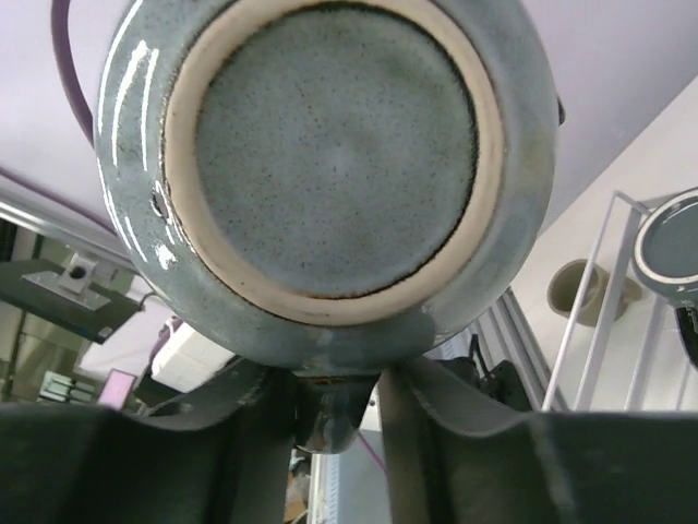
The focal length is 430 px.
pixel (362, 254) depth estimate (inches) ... 3.1
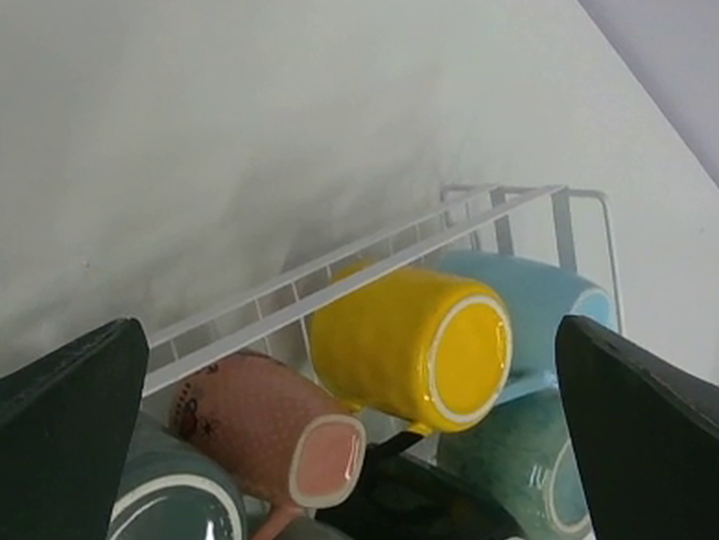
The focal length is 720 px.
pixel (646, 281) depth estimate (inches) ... 30.5
